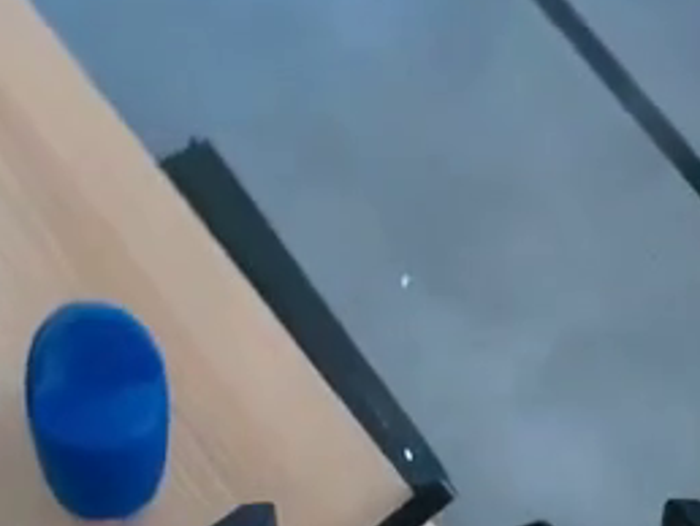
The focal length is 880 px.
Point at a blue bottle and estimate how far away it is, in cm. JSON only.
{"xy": [96, 367], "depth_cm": 25.6}
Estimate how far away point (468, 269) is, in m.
1.594
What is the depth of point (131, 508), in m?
0.268
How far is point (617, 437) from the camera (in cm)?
158.8
